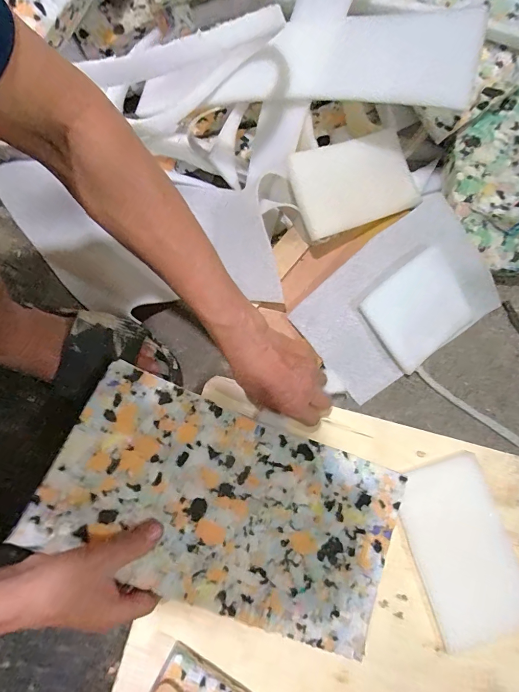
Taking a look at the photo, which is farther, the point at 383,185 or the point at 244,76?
the point at 383,185

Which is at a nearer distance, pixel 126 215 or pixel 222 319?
pixel 126 215

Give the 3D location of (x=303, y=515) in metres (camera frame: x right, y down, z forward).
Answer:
(0.047, 0.180, 0.403)

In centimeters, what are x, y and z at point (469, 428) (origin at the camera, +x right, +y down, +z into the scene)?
(26.7, 10.4, 48.2)

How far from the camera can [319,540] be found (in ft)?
1.31

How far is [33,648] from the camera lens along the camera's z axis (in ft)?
1.38

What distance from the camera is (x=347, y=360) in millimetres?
486

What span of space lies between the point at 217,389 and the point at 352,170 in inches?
13.35

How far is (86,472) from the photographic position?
371 mm

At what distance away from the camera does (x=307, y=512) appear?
40.5 cm

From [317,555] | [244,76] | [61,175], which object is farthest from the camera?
[244,76]

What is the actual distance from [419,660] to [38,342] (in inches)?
21.15

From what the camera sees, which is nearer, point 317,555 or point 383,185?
point 317,555

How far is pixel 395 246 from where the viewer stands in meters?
0.49

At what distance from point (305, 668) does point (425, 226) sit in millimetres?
536

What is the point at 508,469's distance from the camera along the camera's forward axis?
456 mm

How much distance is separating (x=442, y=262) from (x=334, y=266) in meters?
0.14

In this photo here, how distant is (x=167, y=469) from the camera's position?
39.1cm

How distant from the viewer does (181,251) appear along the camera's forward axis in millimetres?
319

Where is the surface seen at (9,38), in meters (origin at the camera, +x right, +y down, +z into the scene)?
(-0.142, -0.175, 0.216)

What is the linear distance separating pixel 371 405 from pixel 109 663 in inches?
16.48

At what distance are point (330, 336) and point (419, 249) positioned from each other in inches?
6.33

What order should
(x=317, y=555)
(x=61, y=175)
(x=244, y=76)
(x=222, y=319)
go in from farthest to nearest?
(x=244, y=76) > (x=317, y=555) > (x=222, y=319) > (x=61, y=175)
